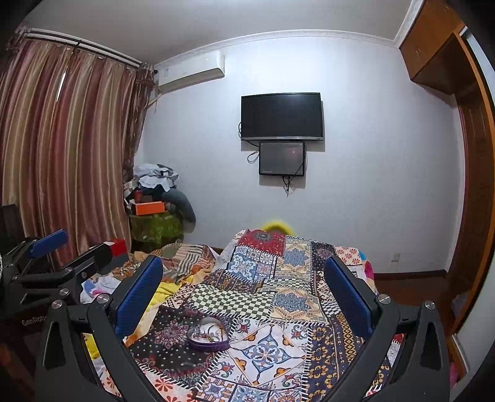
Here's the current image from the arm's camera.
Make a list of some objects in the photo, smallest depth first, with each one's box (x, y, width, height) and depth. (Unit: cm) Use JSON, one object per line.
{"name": "purple round container", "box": [186, 317, 44, 35], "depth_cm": 35.2}
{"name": "patchwork blanket", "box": [129, 229, 247, 173], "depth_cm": 36.9}
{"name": "yellow cloth", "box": [85, 282, 97, 77], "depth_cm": 64.1}
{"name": "black wall-mounted television", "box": [241, 93, 82, 47], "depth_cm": 150.9}
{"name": "small black monitor", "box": [259, 142, 46, 34], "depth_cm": 158.4}
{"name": "orange box", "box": [131, 201, 34, 15], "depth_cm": 158.8}
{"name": "white air conditioner", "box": [159, 51, 66, 42], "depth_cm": 161.9}
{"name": "pile of clothes", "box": [124, 163, 72, 61], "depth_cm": 172.8}

